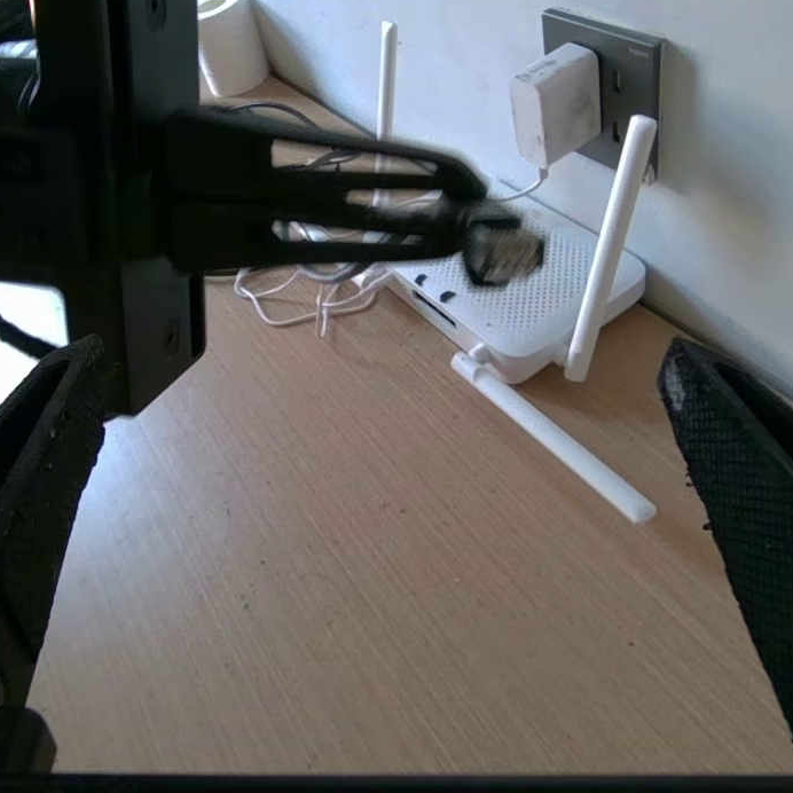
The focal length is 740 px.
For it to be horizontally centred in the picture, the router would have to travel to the left.
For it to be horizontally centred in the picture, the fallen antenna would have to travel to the left.
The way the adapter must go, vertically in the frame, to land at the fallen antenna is down.
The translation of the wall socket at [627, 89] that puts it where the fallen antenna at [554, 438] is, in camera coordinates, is 3.6 cm to the left, 19.9 cm down and 2.1 cm forward.
